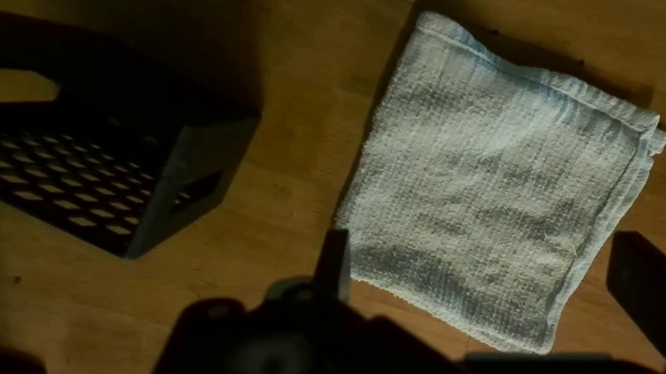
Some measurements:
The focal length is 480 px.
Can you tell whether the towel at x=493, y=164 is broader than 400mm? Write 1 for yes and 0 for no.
0
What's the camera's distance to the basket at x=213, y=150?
Roughly 296mm
